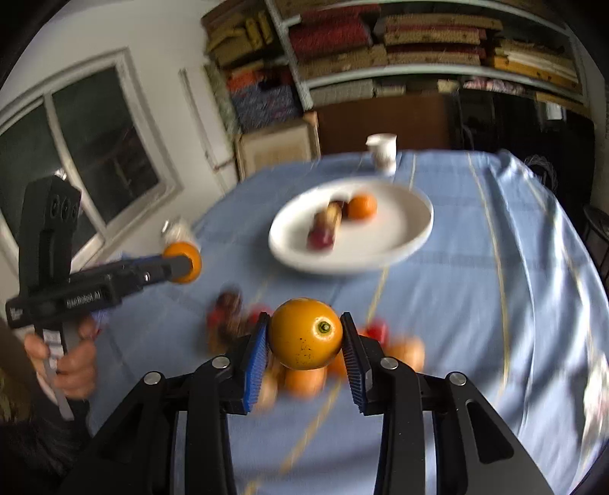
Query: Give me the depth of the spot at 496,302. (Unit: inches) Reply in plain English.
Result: Relative to the camera, the spot at 496,302 sits at a depth of 7.8 inches.
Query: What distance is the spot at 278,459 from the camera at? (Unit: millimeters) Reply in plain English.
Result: The estimated depth of the spot at 278,459 from the camera is 147 millimeters.
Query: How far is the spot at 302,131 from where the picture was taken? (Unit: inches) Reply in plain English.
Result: The spot at 302,131 sits 51.7 inches from the camera.
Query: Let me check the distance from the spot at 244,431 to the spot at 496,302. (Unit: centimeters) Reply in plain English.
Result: In the real scene, the spot at 244,431 and the spot at 496,302 are separated by 30.0 centimeters, point to point.
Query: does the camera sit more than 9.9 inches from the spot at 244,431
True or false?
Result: false
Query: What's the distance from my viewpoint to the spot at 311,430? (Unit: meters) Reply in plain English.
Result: The spot at 311,430 sits 0.166 meters from the camera.
